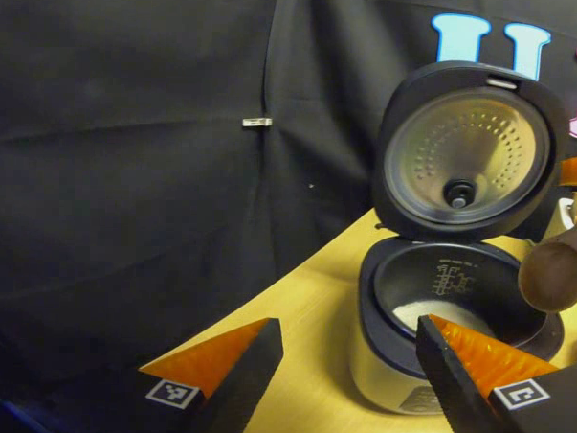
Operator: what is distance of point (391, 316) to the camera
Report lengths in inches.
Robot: Roughly 10.4 inches.
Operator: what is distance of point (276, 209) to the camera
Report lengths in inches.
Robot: Roughly 42.4 inches.
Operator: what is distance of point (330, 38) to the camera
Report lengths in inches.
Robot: Roughly 31.8 inches.
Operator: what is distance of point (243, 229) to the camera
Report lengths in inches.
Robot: Roughly 41.0 inches.
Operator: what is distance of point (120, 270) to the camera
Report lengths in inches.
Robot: Roughly 27.5 inches.
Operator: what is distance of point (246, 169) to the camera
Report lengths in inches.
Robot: Roughly 38.2 inches.
